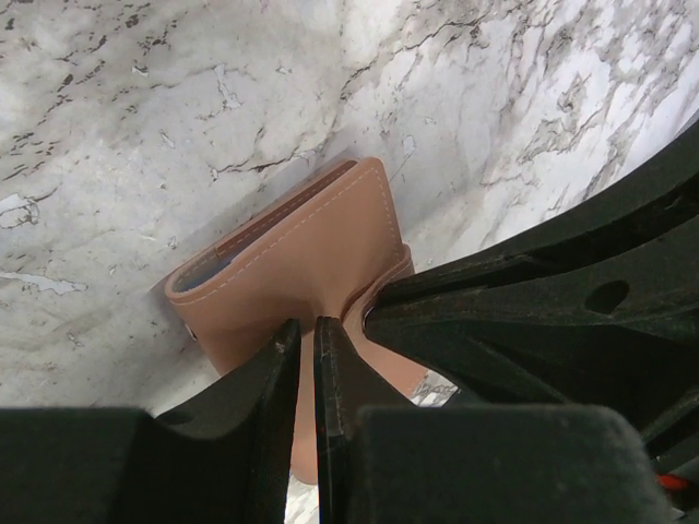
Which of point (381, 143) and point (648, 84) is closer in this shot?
point (381, 143)

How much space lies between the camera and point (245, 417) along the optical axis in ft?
0.232

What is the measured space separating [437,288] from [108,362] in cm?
9.8

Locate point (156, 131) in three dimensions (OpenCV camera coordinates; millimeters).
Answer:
(-48, -32, 115)

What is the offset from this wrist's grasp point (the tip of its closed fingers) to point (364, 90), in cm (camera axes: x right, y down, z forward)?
(1.8, -7.7, 0.9)

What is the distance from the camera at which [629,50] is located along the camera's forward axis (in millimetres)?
292

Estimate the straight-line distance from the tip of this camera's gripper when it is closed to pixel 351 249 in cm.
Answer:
2.8

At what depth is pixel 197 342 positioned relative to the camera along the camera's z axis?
14.3 cm

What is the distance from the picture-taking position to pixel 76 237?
4.32 inches

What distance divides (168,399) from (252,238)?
2.21 inches

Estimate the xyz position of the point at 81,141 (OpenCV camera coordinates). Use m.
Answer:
(-0.060, -0.027, 0.104)

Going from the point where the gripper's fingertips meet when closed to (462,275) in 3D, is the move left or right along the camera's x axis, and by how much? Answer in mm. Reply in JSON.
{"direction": "right", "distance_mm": 47}

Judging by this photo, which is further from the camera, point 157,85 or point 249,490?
point 157,85

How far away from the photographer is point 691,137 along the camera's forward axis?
10.7cm

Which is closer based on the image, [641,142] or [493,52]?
[493,52]

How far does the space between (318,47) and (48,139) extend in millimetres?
78

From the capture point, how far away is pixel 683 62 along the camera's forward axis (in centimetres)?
36.5

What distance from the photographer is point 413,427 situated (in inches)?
1.30

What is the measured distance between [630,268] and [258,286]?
0.298 feet

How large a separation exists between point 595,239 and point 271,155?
0.091 metres

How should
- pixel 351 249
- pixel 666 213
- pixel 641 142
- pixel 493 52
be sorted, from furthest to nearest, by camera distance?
pixel 641 142 → pixel 493 52 → pixel 351 249 → pixel 666 213

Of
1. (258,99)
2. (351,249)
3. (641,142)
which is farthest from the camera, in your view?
(641,142)

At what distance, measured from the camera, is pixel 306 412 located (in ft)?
0.544

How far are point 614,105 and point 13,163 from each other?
1.068 feet

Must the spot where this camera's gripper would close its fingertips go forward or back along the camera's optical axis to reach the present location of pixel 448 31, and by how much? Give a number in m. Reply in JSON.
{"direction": "forward", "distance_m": 0.027}

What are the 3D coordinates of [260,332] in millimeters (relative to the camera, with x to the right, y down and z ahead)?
(-27, 21, 140)

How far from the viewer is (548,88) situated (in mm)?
240
